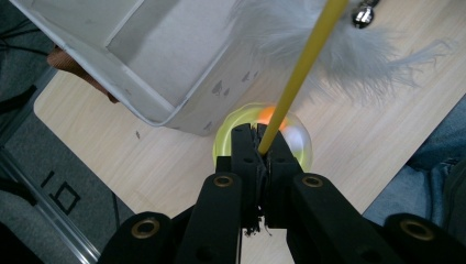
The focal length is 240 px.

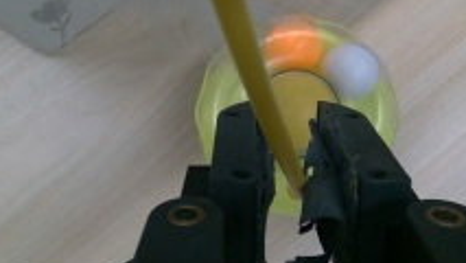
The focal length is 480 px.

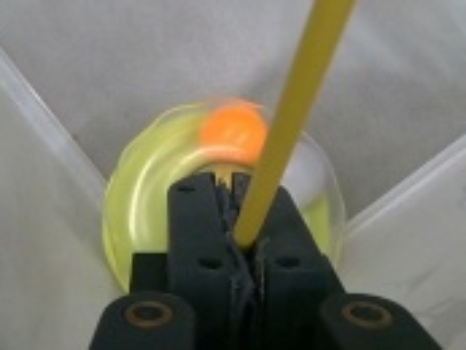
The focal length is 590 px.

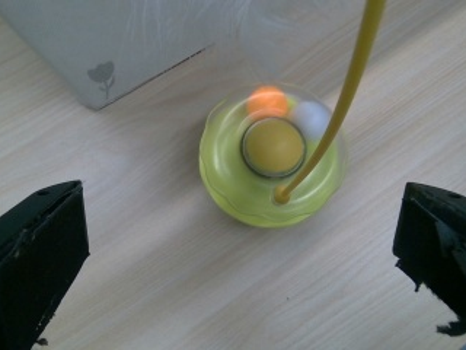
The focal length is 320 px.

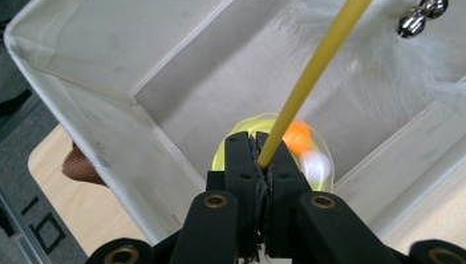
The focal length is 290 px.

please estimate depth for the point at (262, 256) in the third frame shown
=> 0.091 m
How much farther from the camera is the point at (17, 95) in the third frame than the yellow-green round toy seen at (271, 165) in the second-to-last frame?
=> 0.090 m
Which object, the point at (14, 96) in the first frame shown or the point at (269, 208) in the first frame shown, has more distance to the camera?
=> The point at (14, 96) in the first frame shown
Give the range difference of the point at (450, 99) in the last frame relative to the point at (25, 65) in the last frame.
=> 0.115 m
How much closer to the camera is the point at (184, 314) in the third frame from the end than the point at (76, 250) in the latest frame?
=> 0.978 m
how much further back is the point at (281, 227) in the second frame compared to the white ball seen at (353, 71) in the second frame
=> 0.064 m
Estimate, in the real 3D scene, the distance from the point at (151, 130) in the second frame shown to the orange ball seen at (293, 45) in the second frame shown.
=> 0.102 m
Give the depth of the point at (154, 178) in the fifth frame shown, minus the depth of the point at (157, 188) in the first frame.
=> -0.180 m
